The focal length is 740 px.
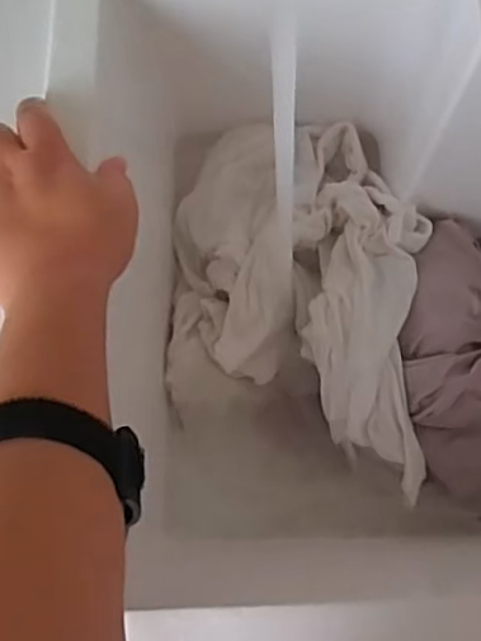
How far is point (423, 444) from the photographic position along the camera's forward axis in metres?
0.529

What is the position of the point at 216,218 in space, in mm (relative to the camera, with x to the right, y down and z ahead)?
(-19, -81, 590)

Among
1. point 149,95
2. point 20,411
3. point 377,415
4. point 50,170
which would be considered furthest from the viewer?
point 149,95

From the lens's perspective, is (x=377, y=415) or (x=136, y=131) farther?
(x=136, y=131)

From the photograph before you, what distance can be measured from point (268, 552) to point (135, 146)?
1.071 ft

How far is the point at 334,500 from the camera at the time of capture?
0.560 m

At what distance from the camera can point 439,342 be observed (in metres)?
0.522

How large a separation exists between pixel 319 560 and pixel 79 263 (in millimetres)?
311

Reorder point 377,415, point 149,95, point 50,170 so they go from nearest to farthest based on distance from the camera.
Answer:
1. point 50,170
2. point 377,415
3. point 149,95

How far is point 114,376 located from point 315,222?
7.66 inches

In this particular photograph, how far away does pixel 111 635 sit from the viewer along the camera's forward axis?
0.909 ft

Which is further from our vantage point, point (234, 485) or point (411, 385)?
point (234, 485)

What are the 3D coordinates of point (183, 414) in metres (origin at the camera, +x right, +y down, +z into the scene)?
(-0.043, 0.073, 0.577)

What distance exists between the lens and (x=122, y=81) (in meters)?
0.529

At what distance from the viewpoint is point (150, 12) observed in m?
0.514

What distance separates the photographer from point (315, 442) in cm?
56.7

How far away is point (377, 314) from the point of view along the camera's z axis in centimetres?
51.8

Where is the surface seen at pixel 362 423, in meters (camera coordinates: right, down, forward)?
(0.086, 0.073, 0.515)

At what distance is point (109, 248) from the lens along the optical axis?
405 millimetres

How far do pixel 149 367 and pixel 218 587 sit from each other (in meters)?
0.175

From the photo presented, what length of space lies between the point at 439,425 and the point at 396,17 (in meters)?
0.297

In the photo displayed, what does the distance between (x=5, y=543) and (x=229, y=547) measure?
0.333 metres
